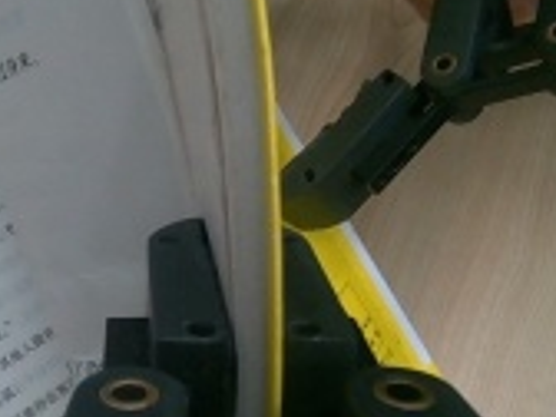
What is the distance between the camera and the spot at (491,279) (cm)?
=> about 28.1 cm
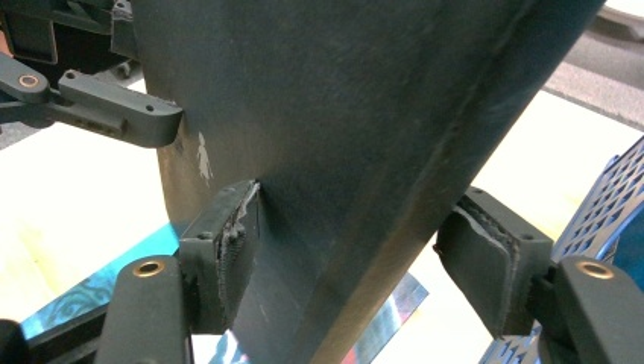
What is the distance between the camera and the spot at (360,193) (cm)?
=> about 6.5 cm
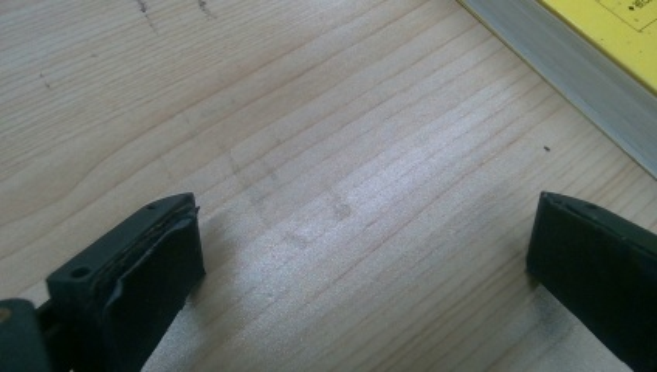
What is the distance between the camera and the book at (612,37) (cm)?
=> about 10.1 cm
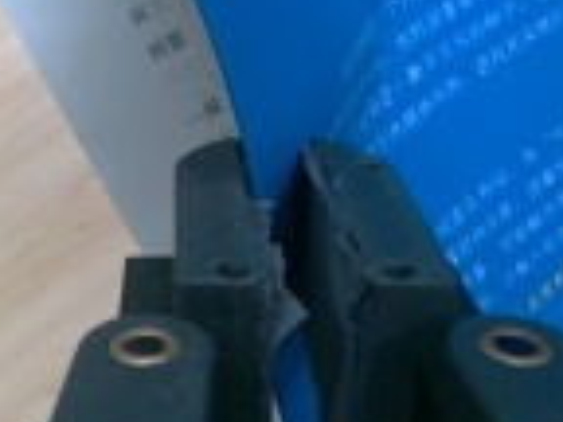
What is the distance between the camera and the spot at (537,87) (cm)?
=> about 15.0 cm
